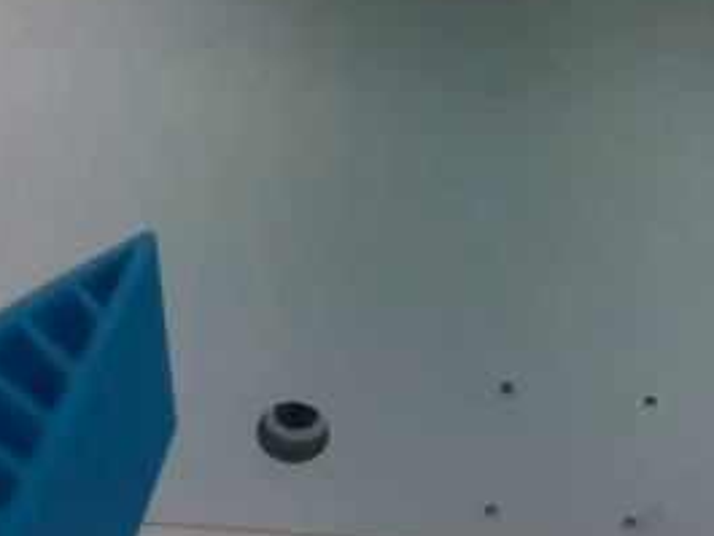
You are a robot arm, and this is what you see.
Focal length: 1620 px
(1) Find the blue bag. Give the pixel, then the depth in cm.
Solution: No blue bag in view, so I can't say.
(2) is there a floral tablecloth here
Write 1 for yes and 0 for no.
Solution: 0
(3) Find the grey table plate and give the pixel.
Solution: <491, 82>
